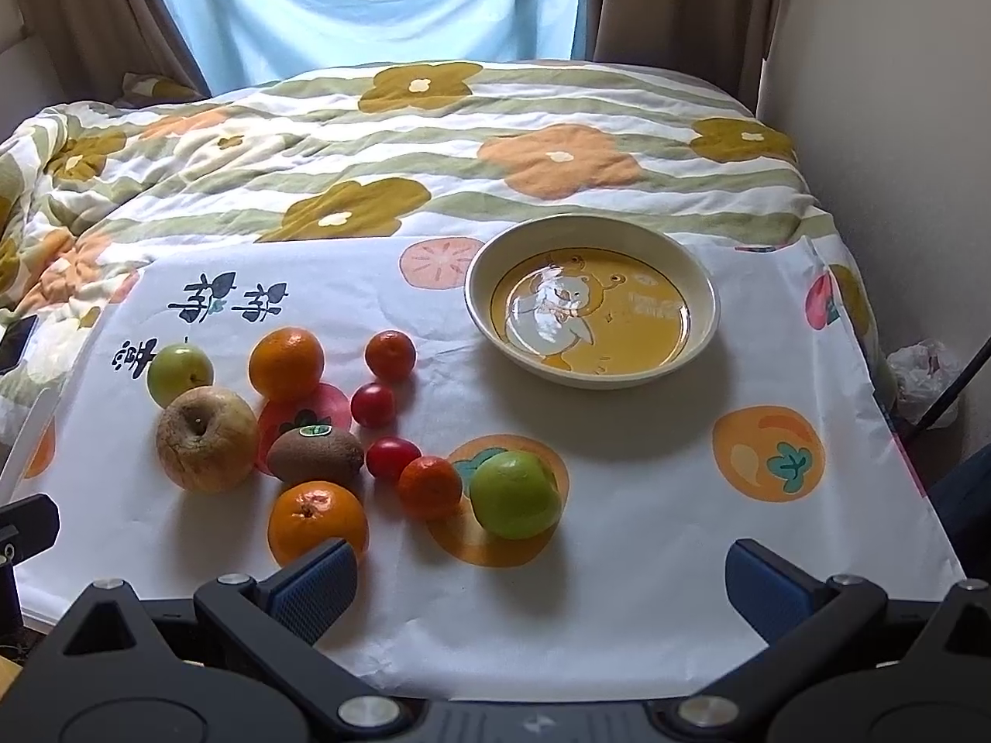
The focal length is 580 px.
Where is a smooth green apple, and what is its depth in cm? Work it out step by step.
Location: (515, 493)
Edge pixels: (500, 452), (529, 538)
Apparent span = √((529 - 500)² + (538 - 452)²) = 91 px
True span ≈ 5.2 cm
Distance from the camera = focal length · true span / apparent span = 580 · 5.2 / 91 = 33.1 cm
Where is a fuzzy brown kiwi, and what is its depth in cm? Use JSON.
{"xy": [314, 456], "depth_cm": 33.8}
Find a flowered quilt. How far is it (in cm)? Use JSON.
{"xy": [452, 164], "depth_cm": 94.5}
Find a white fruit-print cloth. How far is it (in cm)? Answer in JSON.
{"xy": [607, 598], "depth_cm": 32.8}
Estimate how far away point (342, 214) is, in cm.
85.5
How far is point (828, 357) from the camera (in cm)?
42.4
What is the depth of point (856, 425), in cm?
35.7
